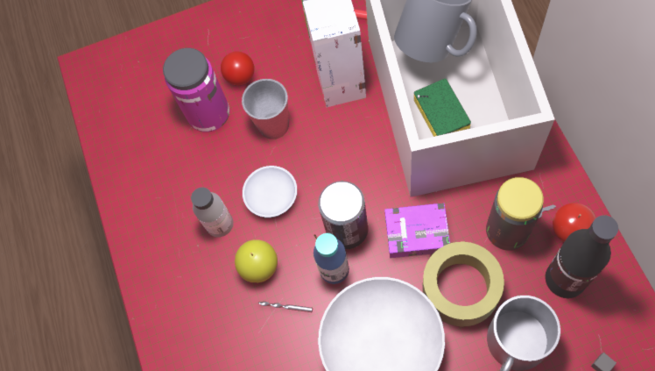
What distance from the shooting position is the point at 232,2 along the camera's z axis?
1.333 m

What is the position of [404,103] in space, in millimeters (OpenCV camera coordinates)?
(109, -115, 1030)

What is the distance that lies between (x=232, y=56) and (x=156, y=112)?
0.166 metres

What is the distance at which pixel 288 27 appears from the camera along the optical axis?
4.268 ft

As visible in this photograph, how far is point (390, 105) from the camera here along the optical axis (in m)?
1.156

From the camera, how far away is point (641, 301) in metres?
1.062

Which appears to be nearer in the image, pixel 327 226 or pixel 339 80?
pixel 327 226

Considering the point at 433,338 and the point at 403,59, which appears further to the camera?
the point at 403,59

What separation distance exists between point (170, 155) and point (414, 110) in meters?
0.411

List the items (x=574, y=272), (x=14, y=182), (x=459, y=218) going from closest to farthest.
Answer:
(x=574, y=272)
(x=459, y=218)
(x=14, y=182)

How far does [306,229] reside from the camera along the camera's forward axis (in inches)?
45.40

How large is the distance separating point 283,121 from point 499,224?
1.235 ft

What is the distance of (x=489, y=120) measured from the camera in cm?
119.2

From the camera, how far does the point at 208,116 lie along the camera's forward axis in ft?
3.885

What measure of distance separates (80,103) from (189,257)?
0.353 metres

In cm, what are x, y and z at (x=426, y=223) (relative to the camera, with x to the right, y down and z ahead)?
(14.9, 5.7, 111.0)

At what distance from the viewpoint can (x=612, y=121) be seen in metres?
1.723

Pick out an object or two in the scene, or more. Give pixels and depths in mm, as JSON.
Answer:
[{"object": "bottle", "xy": [211, 212], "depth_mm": 1080}, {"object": "box", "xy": [336, 47], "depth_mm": 1079}, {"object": "sponge", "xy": [441, 109], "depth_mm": 1177}, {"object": "ball", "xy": [237, 67], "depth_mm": 1217}]
